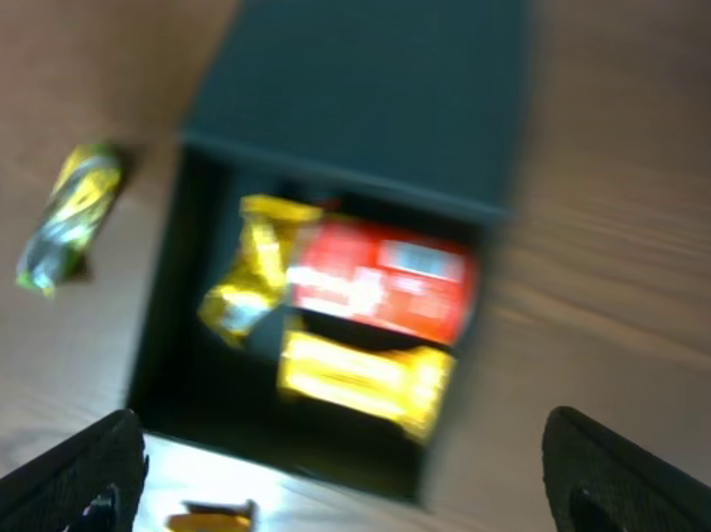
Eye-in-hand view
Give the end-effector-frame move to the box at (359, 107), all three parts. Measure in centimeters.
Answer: 1.2 cm right / 3.7 cm up / 23.8 cm forward
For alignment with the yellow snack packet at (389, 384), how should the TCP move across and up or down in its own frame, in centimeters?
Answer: 3.4 cm right / 13.5 cm down
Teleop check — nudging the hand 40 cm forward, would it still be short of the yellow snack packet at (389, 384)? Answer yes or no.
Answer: no
